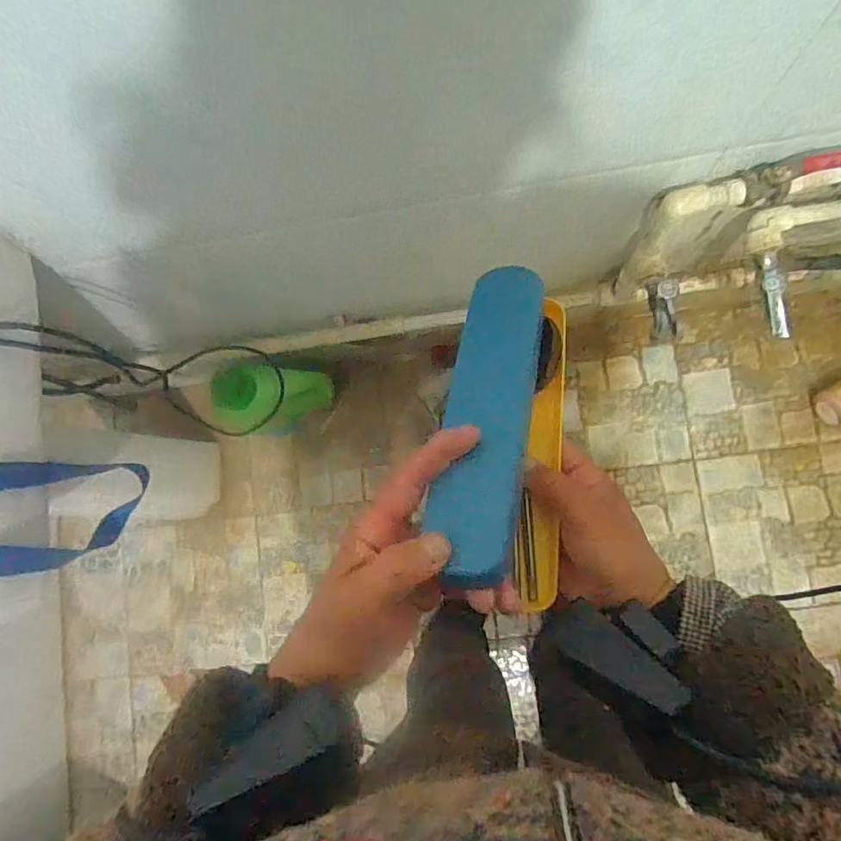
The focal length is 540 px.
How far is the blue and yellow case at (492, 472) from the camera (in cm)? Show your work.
Endpoints: (499, 267), (488, 586)
True size: about 18.5 cm
Size in pixels = sqrt((499 - 488)^2 + (586 - 267)^2) = 319 px
Distance = focal length * true size / size in pixels = 540 * 18.5 / 319 = 31.3 cm
